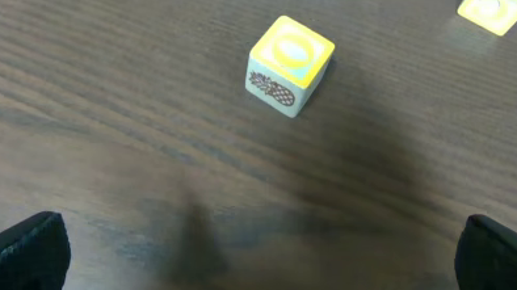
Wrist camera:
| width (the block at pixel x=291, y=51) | 3.2cm |
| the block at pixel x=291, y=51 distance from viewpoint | 19.2cm |
